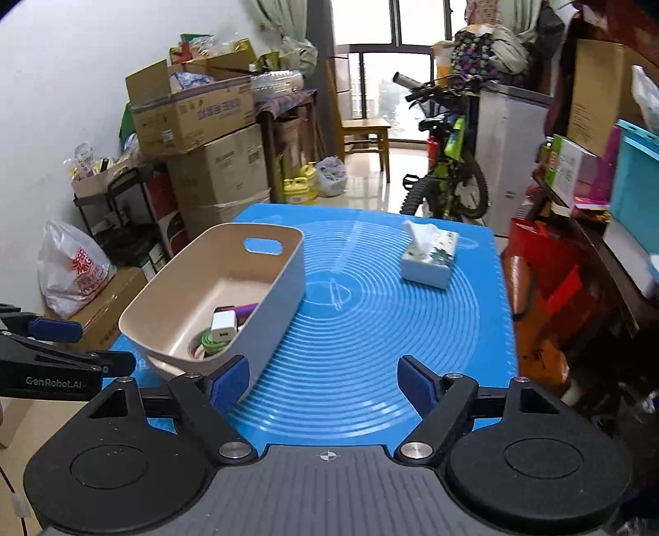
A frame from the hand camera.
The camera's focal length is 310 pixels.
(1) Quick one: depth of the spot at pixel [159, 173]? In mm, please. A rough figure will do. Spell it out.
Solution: One thousand one hundred fourteen millimetres
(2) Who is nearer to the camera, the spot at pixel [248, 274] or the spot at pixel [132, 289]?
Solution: The spot at pixel [248, 274]
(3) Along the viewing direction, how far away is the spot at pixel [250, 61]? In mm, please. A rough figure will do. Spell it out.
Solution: One thousand forty-seven millimetres
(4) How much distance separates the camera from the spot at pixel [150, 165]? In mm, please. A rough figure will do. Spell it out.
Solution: One thousand eighty millimetres
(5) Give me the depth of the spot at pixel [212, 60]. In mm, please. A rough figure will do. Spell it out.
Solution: One thousand twenty-five millimetres
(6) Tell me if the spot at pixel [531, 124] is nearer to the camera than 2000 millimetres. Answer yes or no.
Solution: Yes
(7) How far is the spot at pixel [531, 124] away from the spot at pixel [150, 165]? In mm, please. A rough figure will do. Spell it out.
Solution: One thousand seven hundred fourteen millimetres
